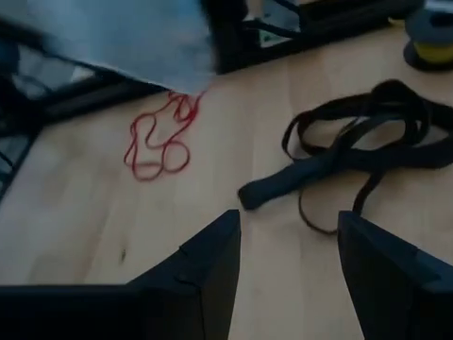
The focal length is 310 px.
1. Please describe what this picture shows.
The picture shows a dim, slightly blurry view past two dark gripper fingers of a pale wooden surface holding a tangled red cord, a looped black strap and a partly visible black and yellow object, with a pale blurred shape near the top.
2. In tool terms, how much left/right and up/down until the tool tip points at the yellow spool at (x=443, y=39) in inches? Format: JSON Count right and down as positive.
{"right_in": 6.3, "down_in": -2.8}
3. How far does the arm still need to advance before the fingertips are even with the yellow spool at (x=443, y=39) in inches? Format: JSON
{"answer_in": 8.2}
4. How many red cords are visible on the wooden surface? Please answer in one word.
One
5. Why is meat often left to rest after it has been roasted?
Resting allows the juices to redistribute, so that the meat stays moist when it is carved.
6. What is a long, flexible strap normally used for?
A strap is normally used for fastening, securing or carrying things.
